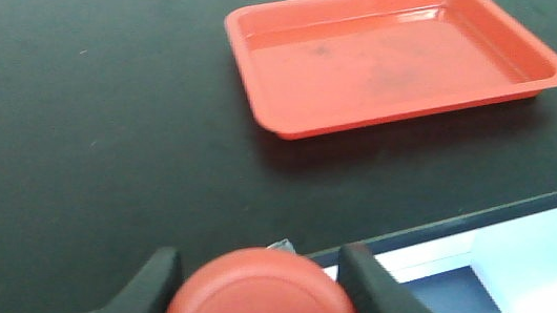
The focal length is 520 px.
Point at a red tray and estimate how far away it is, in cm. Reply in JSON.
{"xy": [344, 60], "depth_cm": 63.3}
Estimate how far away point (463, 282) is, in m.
1.309
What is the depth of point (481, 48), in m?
0.637
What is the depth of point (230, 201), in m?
0.477
